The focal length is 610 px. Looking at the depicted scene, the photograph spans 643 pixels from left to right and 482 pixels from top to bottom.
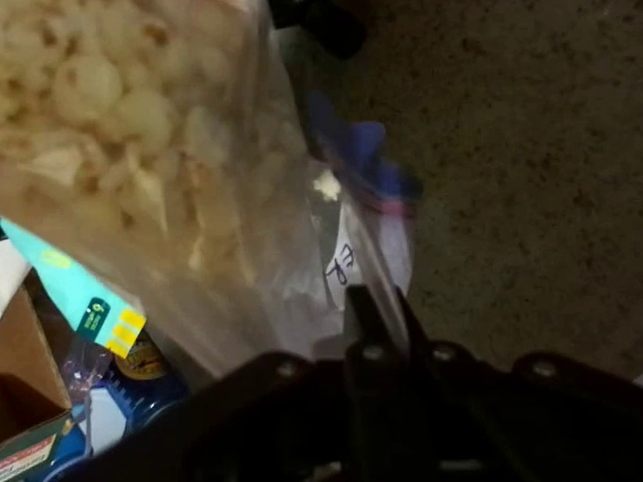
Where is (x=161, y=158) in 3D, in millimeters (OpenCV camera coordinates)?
(-42, -21, 155)

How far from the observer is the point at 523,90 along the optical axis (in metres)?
0.452

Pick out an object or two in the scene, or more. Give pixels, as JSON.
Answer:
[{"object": "bag", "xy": [98, 139]}]

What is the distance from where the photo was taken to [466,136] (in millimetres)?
490

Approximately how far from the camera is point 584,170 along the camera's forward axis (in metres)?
0.444

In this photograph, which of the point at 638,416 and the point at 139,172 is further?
the point at 139,172

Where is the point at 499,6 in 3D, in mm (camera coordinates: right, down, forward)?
(120, -161, 437)

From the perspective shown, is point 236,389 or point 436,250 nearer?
point 236,389

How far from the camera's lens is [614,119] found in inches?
16.63

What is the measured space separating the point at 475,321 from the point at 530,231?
9.9 centimetres

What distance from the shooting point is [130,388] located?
0.827m

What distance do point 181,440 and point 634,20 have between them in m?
0.402

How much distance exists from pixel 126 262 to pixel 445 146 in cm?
38.7

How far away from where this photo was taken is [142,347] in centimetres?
86.9

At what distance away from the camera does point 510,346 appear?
0.528 metres

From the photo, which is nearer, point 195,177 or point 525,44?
point 195,177

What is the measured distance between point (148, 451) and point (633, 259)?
0.428m

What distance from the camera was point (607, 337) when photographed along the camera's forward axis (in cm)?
47.6
